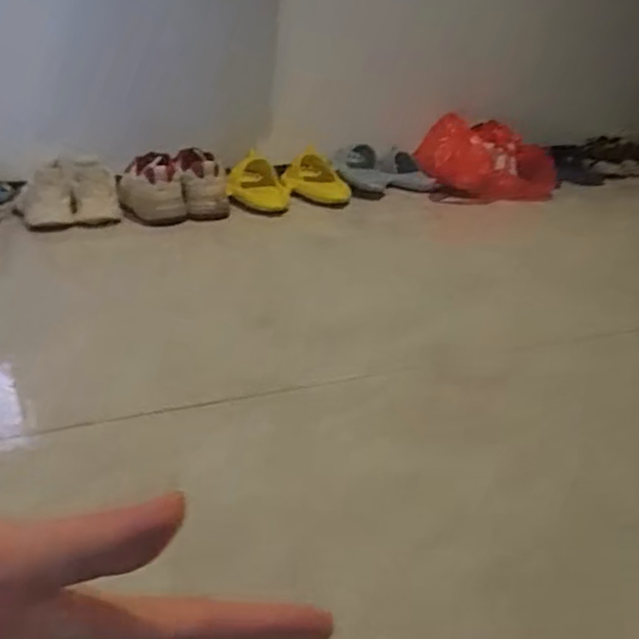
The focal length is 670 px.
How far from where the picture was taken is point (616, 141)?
70.69 inches

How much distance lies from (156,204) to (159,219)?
1.34 inches

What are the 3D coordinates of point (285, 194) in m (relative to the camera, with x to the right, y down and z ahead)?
(-0.071, -0.263, 1.405)

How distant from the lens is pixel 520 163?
152.8 centimetres

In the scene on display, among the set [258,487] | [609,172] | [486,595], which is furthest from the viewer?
[609,172]

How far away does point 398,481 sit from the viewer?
1.786 feet

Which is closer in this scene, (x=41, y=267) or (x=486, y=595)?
(x=486, y=595)

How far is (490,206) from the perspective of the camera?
1.425m

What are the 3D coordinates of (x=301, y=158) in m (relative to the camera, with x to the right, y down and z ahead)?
(-0.040, -0.370, 1.537)

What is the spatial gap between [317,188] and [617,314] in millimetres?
718

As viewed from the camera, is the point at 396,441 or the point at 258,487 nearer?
the point at 258,487

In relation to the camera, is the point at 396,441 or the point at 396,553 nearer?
the point at 396,553

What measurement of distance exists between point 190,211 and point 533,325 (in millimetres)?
681

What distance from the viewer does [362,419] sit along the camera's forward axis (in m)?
0.612

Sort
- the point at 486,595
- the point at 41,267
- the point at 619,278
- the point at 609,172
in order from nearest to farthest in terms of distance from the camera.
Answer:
1. the point at 486,595
2. the point at 619,278
3. the point at 41,267
4. the point at 609,172

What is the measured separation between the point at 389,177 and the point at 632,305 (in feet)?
2.451

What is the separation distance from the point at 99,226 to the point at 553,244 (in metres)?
0.845

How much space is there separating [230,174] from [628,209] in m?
0.923

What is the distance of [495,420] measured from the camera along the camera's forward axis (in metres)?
0.642

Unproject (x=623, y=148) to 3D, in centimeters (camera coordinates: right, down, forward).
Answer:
(81.4, -45.9, 179.4)

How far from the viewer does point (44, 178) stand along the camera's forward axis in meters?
1.219

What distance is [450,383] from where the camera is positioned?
69.6 cm

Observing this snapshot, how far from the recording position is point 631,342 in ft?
2.756
